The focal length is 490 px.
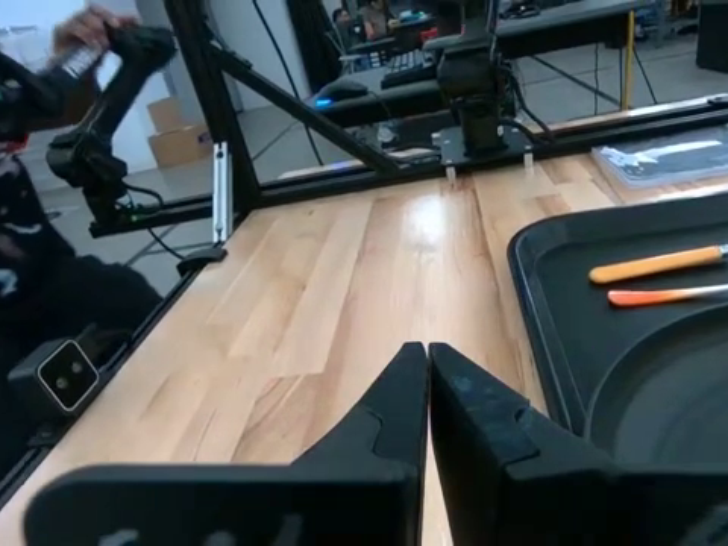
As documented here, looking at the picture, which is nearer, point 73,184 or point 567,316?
point 567,316

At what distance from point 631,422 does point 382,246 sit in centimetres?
33.8

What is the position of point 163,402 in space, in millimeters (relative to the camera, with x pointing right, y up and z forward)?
(-154, -100, 384)

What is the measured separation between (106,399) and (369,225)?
1.095ft

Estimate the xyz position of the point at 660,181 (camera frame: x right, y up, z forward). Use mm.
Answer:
(323, 100, 518)

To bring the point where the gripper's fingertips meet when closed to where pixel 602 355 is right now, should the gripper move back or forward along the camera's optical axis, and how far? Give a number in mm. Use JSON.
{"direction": "forward", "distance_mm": 207}

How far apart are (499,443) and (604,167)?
0.628m

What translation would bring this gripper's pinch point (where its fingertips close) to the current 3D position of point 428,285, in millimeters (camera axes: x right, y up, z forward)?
(44, 7, 339)

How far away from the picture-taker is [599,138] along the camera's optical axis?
661mm

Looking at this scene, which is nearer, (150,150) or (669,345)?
(669,345)

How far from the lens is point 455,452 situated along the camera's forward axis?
81 millimetres

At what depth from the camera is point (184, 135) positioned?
4160 millimetres

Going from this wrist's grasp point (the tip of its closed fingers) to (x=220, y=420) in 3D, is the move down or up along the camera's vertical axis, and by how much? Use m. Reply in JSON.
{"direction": "down", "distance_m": 0.085}

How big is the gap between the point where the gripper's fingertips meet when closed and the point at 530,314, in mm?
254

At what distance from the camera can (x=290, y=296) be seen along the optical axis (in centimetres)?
49.0

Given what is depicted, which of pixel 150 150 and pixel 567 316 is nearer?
pixel 567 316

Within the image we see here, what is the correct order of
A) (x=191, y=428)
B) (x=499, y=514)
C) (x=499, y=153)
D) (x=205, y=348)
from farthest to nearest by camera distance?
(x=499, y=153), (x=205, y=348), (x=191, y=428), (x=499, y=514)

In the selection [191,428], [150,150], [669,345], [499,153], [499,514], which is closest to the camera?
[499,514]

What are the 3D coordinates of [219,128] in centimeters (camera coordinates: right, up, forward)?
(-20.4, 20.6, 70.8)

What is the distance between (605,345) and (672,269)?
11.2 cm

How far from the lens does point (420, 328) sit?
0.393 m

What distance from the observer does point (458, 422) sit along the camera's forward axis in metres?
0.078

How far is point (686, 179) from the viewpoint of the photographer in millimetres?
513

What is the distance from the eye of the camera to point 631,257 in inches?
16.05

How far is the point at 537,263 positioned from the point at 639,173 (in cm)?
21.6

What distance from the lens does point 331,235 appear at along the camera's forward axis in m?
0.602

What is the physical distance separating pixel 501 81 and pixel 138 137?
4185mm
